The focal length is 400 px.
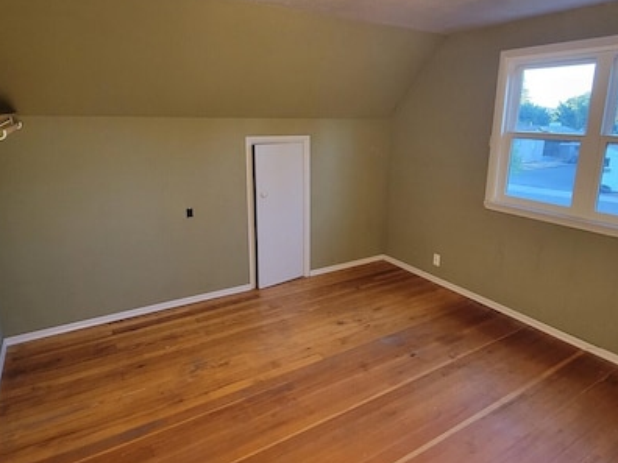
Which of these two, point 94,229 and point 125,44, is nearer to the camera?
point 125,44

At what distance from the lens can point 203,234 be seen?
364 centimetres

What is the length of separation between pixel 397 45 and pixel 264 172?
161 cm

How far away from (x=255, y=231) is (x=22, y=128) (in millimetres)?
1906

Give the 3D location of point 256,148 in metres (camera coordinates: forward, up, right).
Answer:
(3.69, 0.76, -0.46)

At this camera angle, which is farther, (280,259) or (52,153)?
(280,259)

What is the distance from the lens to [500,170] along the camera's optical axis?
3.27m

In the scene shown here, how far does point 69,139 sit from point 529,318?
3754mm

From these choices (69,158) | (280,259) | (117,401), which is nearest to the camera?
(117,401)

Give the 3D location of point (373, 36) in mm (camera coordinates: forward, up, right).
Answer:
(3119, 1552, 522)

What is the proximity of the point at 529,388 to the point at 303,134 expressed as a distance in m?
2.78

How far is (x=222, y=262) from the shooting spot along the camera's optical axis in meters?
3.79

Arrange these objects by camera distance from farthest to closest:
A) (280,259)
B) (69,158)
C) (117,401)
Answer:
(280,259), (69,158), (117,401)

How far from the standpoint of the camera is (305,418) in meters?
2.32

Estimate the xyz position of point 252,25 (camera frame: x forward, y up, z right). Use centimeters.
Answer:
(267, 138, -37)

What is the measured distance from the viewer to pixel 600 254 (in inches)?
106

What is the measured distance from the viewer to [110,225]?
3.24m

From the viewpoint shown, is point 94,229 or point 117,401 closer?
point 117,401

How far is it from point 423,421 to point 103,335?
7.87ft

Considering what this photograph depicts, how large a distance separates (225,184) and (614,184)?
9.74 ft

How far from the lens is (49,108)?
2.81 m

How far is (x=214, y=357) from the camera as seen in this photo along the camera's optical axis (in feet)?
9.54

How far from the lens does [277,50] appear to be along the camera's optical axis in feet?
9.71
